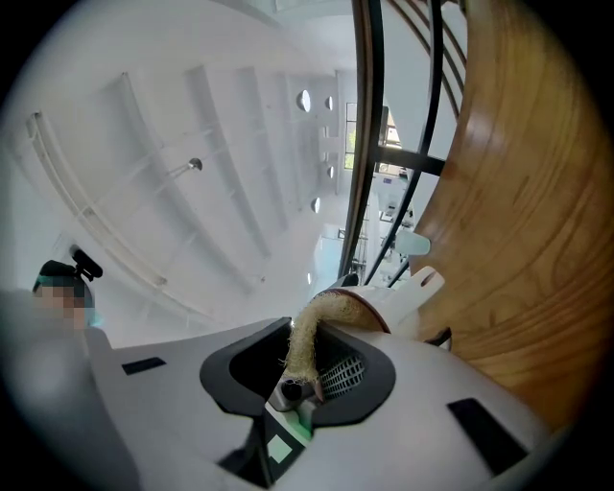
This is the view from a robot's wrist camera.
Q1. Estimate the camera's range to the loofah at <305, 335>. Use cm.
A1. about 9 centimeters

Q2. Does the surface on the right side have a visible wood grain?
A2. Yes, the surface on the right has a visible wood grain.

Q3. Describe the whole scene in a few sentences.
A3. A fisheye view shows a pale grey device with a black-rimmed opening in the foreground, with a tan, fibrous, curved object by the opening. A wood-grained surface runs down the right side, next to dark metal bars. Behind it all is a bright white room with a beamed ceiling, and a person whose face is blurred out is at the left edge.

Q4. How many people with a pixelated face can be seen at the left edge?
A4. There is one person with a pixelated face.

